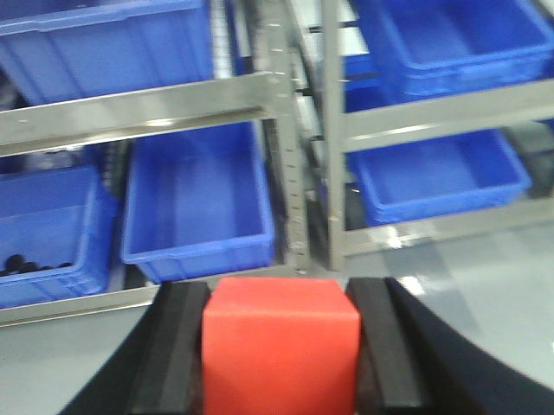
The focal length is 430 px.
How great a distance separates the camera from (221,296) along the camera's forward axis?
0.10 meters

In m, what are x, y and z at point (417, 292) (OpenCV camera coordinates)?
(0.394, 0.278, 1.192)

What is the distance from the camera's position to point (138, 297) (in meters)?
1.20

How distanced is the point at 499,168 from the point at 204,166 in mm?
871

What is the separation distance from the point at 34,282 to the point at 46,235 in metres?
0.26

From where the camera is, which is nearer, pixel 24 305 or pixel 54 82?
pixel 54 82

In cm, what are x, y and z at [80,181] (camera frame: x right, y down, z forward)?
(-52.1, -3.1, 114.9)

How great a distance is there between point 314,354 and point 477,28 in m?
1.24

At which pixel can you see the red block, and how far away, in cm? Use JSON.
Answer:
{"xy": [280, 341], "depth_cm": 9.1}

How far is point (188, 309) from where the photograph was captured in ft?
0.31

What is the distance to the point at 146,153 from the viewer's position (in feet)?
4.05

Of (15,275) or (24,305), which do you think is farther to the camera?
(24,305)

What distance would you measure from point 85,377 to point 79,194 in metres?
0.48

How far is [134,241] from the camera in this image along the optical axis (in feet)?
3.35

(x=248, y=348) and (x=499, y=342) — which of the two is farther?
(x=499, y=342)

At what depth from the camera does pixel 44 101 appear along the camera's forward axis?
2.423ft

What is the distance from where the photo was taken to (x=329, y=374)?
8.8 cm

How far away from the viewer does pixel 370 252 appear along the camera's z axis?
130.9 centimetres
